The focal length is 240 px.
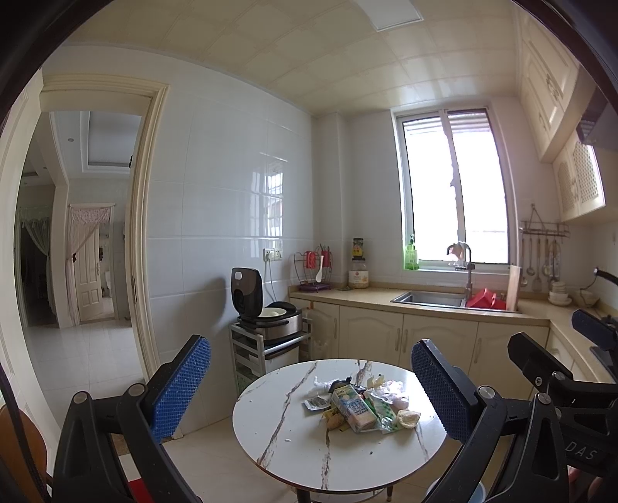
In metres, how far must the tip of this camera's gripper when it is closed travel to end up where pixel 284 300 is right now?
1.776

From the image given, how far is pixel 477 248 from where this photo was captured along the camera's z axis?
1596 millimetres

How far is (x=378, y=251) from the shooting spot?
2.021 m

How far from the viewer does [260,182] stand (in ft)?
5.464

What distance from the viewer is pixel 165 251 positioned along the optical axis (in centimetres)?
118.7

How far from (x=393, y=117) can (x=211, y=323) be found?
2.239 m

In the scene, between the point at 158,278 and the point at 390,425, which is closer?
the point at 390,425

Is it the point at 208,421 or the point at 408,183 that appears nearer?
the point at 208,421

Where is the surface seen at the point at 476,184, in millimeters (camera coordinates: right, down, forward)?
(1327, -691, 1543)

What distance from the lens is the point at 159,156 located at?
1110 millimetres

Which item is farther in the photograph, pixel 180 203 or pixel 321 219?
pixel 321 219

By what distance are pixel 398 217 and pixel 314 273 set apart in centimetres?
82.1

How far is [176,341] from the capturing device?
4.060 feet

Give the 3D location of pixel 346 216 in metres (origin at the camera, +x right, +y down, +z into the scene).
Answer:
(0.317, -0.466, 2.064)

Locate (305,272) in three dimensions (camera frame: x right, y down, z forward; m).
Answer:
(-0.030, 0.008, 1.943)

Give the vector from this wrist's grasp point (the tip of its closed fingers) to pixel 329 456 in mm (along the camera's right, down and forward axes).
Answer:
(44, 358, 288)

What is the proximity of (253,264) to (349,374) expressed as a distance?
1077mm

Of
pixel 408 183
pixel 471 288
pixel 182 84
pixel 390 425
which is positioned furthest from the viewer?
pixel 408 183

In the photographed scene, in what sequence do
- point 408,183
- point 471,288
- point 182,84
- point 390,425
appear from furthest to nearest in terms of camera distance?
point 408,183, point 471,288, point 182,84, point 390,425

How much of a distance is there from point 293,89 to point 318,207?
1065 mm

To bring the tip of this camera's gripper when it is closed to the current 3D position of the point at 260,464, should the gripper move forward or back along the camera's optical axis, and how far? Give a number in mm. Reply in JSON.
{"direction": "forward", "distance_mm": 258}

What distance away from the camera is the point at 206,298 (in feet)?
4.562

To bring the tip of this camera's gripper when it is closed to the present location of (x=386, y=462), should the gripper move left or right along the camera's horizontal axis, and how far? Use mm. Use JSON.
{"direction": "right", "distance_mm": 162}

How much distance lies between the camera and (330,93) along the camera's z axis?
165.8 centimetres

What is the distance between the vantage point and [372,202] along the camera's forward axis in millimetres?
2014

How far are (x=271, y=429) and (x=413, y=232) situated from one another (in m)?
1.845

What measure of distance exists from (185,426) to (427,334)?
160.0 centimetres
